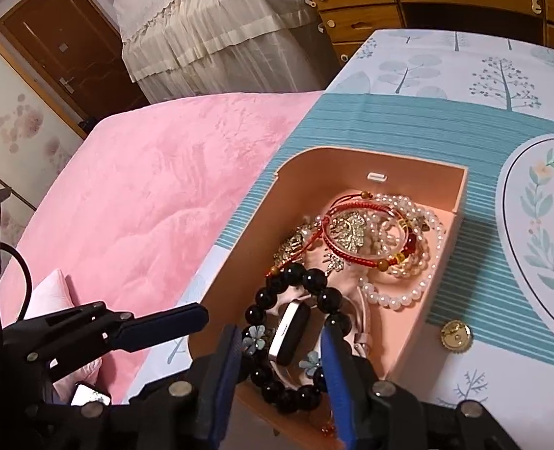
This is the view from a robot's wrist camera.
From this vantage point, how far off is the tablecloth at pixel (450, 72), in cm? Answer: 28.0 centimeters
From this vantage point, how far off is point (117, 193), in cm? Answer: 77.6 centimeters
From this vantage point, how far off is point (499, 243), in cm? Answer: 16.2 centimeters
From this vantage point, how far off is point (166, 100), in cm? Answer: 191.5 centimeters
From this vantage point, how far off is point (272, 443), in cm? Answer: 15.5 centimeters
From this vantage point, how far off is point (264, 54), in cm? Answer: 116.6 centimeters
